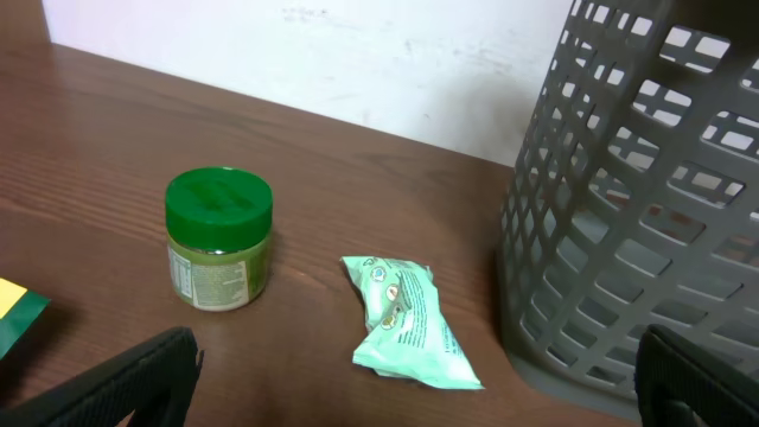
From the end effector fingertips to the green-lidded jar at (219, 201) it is 185 mm.
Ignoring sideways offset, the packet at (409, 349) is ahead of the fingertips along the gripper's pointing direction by 108 mm.
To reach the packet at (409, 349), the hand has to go right.
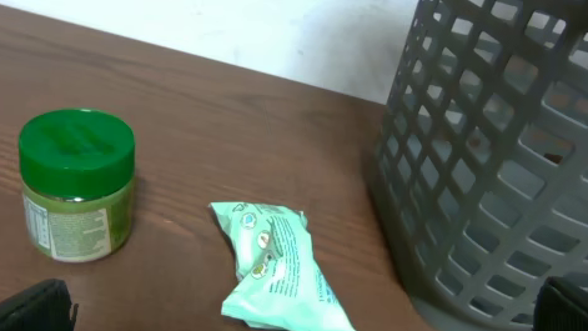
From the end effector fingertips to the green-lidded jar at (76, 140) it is 193 mm.
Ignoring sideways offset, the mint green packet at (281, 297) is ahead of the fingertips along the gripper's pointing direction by 109 mm.
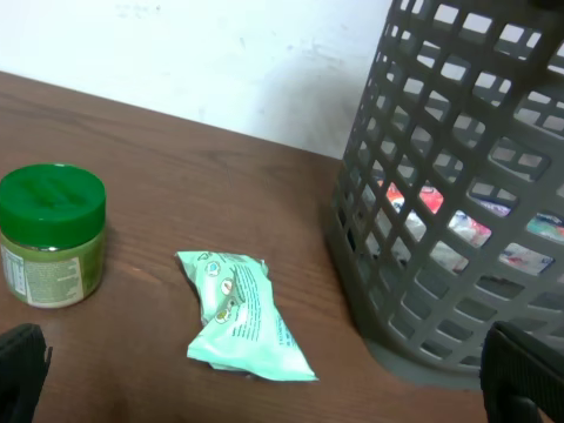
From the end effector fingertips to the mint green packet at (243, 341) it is 153 mm.
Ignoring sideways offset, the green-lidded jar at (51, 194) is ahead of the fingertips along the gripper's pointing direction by 152 mm.
